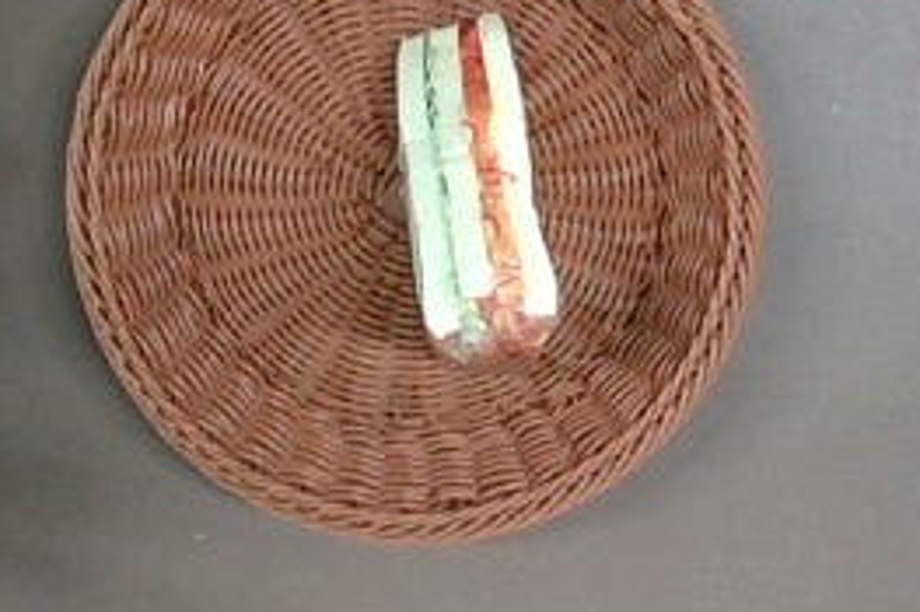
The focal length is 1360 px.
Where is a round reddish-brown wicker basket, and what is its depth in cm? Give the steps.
Position in the image: (232, 215)
Edges: (68, 195), (764, 195)
Size in the image = 764 - 68 = 696 px
True size ≈ 29.1 cm
Depth = focal length * true size / size in the image = 1360 * 29.1 / 696 = 56.9 cm
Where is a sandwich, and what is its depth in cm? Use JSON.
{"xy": [473, 187], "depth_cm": 52.0}
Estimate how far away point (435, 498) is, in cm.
60.0
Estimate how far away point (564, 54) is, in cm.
59.0
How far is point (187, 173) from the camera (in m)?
0.607
